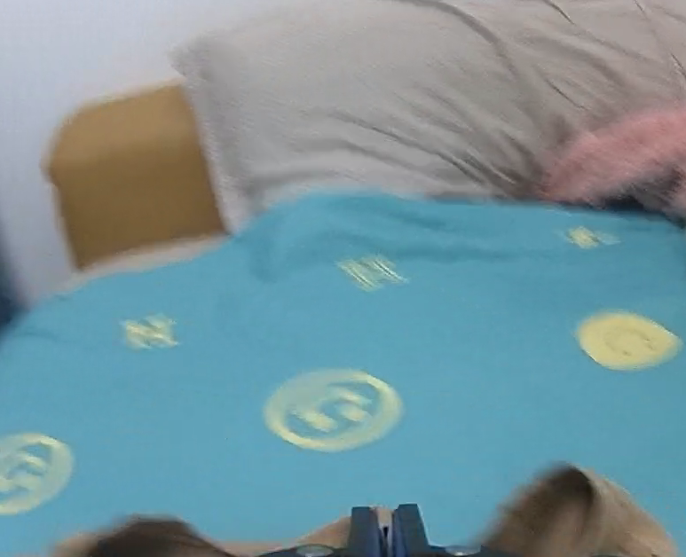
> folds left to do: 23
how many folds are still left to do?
there are 23 folds left to do.
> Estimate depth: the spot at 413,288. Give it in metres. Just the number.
0.519
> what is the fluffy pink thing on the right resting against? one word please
pillow
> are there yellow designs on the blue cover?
yes, there are several
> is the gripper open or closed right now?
the gripper looks closed or very nearly closed.
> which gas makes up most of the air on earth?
nitrogen
